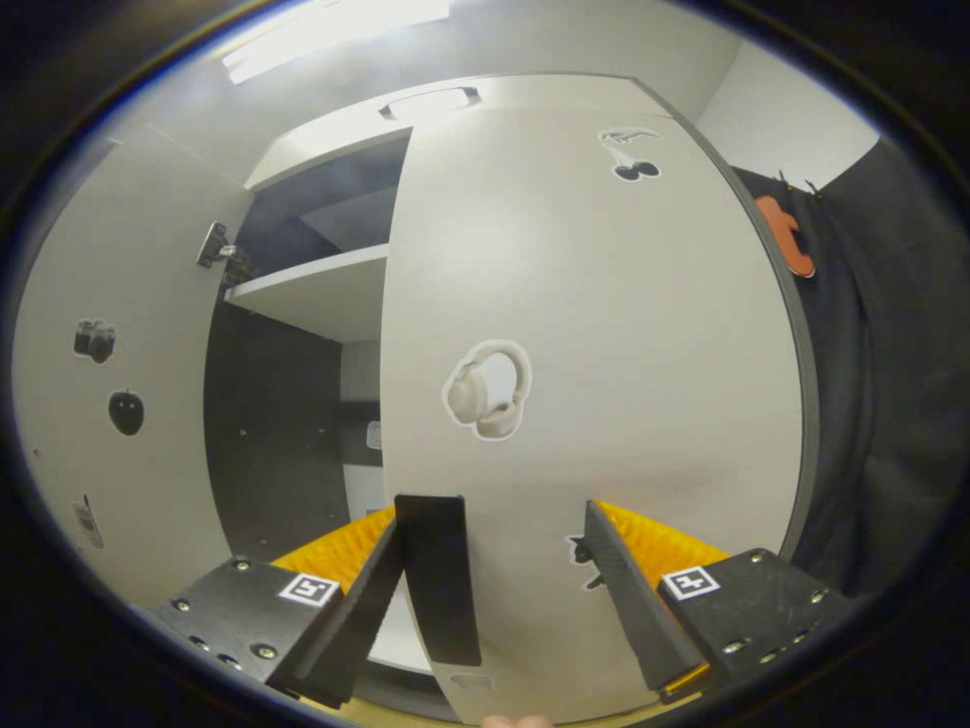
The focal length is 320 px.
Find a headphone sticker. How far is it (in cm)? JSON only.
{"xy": [492, 421], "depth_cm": 15.3}
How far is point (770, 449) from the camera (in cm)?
13.0
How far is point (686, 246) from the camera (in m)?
0.16
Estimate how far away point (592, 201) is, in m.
0.17
